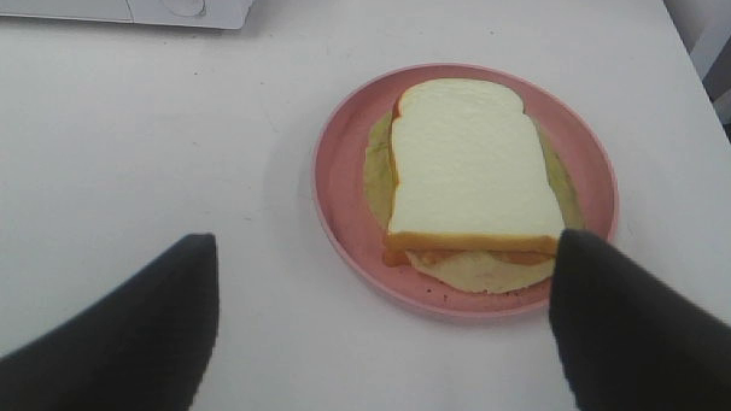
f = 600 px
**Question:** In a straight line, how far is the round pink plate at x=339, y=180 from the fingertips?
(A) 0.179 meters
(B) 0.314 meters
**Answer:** B

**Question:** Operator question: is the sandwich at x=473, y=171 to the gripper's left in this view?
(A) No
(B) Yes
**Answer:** A

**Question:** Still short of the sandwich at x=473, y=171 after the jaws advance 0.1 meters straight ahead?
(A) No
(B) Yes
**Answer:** B

